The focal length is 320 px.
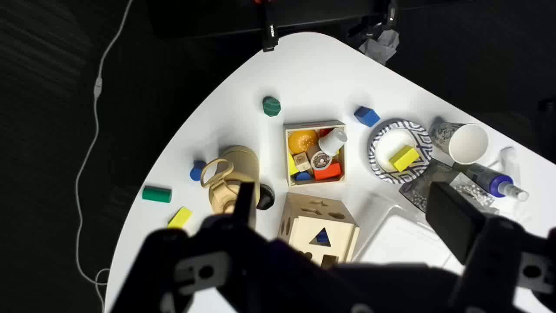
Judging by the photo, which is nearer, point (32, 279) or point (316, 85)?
point (316, 85)

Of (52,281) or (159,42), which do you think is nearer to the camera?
(159,42)

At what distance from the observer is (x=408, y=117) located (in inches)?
29.95

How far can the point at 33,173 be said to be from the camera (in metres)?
1.43

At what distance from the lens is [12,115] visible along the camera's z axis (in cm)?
135.9

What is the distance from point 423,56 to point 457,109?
0.87 metres

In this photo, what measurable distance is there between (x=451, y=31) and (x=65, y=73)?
172.5 cm

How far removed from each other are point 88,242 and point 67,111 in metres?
0.64

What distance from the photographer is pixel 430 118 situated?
76.7cm

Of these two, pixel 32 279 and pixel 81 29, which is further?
pixel 32 279

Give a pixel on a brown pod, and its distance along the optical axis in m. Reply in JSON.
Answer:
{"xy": [321, 160], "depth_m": 0.704}

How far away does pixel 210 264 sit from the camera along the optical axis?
114mm

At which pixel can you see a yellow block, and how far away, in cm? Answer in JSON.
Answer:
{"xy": [404, 158], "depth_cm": 75.3}

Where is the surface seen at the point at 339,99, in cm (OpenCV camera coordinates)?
(13.5, -13.5, 73.2)

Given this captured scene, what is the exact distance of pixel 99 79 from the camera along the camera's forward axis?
1347 mm

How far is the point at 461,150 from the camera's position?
729 mm

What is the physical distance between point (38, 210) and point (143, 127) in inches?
25.17

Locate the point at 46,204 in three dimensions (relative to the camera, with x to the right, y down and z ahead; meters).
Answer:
(-1.087, 0.214, 1.480)

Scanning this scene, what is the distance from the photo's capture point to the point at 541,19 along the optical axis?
1519 millimetres
